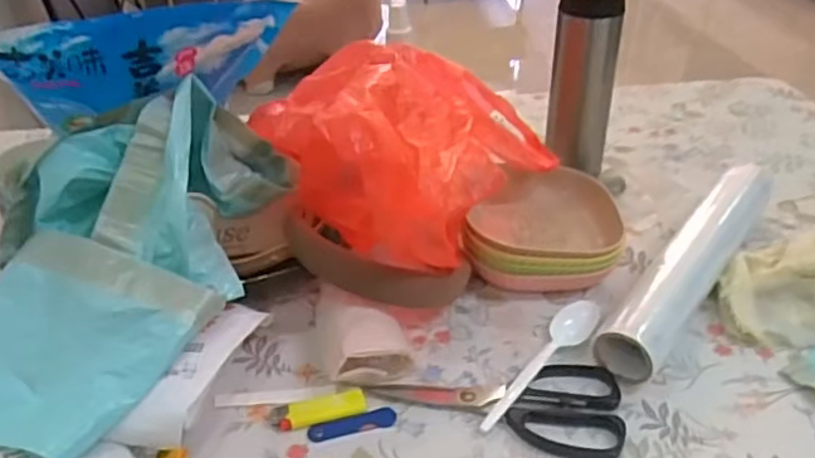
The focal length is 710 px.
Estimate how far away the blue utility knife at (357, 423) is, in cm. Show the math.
Edge pixels: (306, 434), (396, 415)
Real size across the view ≈ 6.5 cm
Size in pixels = √((396 - 306)² + (434 - 415)²) = 92 px
Distance = focal length × real size / size in pixels = 710 × 6.5 / 92 = 50.2 cm
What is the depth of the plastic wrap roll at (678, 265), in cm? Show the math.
Edge pixels: (762, 169), (610, 370)
Real size across the view ≈ 22.0 cm
Size in pixels = √((762 - 610)² + (370 - 169)²) = 252 px
Distance = focal length × real size / size in pixels = 710 × 22.0 / 252 = 62.0 cm
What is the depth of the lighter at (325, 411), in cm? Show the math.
Edge pixels: (270, 422), (366, 397)
Real size across the view ≈ 7.1 cm
Size in pixels = √((366 - 270)² + (422 - 397)²) = 99 px
Distance = focal length × real size / size in pixels = 710 × 7.1 / 99 = 50.9 cm
